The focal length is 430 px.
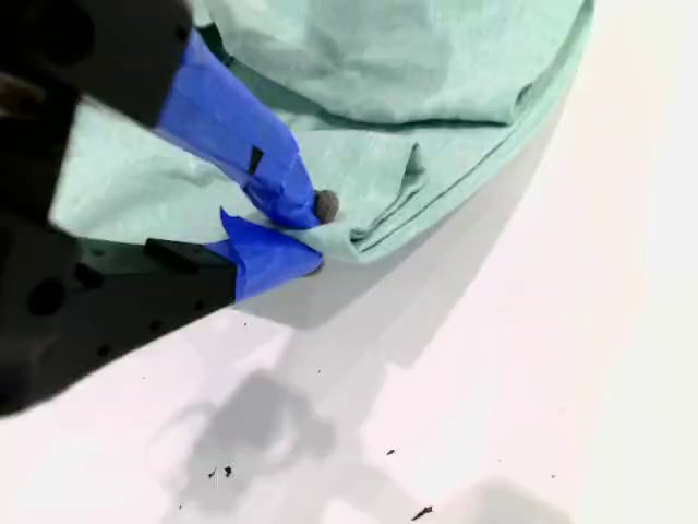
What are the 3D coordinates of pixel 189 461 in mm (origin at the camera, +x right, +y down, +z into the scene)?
(-55, 65, 143)

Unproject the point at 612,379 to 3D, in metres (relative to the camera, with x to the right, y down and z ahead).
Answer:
(0.071, 0.031, 0.117)

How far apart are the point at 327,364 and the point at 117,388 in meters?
0.08

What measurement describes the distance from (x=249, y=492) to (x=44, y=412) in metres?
0.09

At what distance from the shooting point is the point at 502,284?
0.13m

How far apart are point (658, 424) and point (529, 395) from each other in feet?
0.10

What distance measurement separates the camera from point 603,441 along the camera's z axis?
11.3cm

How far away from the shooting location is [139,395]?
6.12 inches

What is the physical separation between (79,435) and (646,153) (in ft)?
0.71

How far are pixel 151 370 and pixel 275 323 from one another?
2.01 inches

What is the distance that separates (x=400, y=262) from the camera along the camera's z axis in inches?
5.61

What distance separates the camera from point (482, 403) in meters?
0.12

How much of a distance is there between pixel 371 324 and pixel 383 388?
20 millimetres

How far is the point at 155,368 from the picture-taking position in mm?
156

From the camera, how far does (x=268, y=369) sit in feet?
0.47

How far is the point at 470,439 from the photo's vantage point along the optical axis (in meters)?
0.12

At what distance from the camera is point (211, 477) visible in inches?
5.47

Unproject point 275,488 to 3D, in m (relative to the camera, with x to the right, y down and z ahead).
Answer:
(-0.024, 0.068, 0.132)
